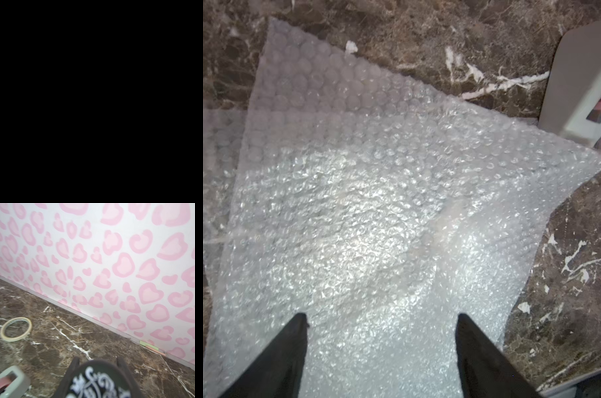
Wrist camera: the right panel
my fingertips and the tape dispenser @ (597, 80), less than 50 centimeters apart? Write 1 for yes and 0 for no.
1
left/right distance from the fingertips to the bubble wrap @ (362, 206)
1.5 centimeters left.
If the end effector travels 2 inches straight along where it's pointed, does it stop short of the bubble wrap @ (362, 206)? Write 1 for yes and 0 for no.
1
